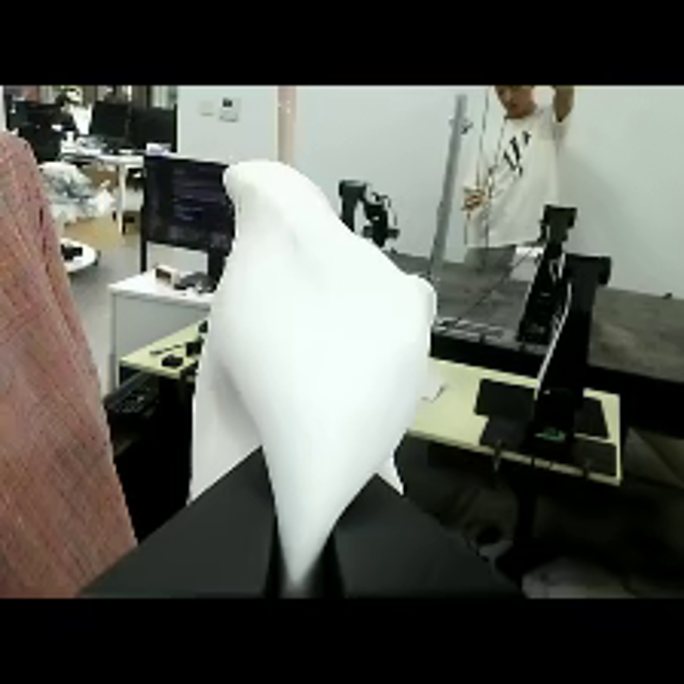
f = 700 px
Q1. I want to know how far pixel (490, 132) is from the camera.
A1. The depth is 288 cm.

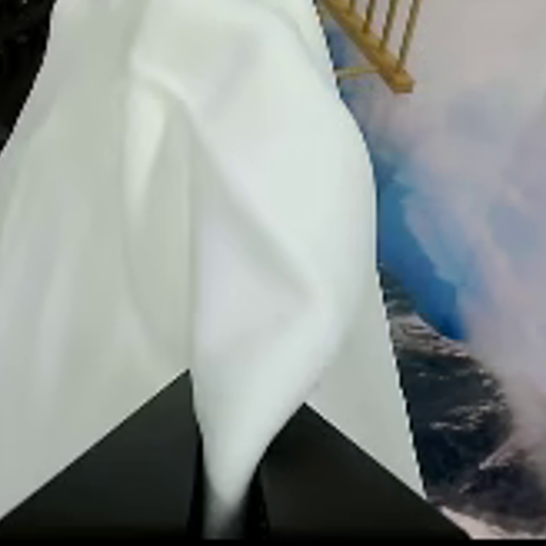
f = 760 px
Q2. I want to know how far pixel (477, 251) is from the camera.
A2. The depth is 70 cm.

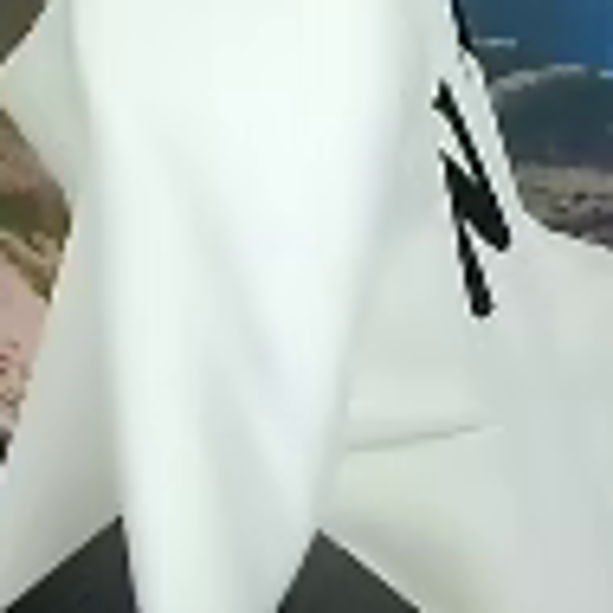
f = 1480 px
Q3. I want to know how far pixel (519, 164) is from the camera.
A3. The depth is 67 cm.

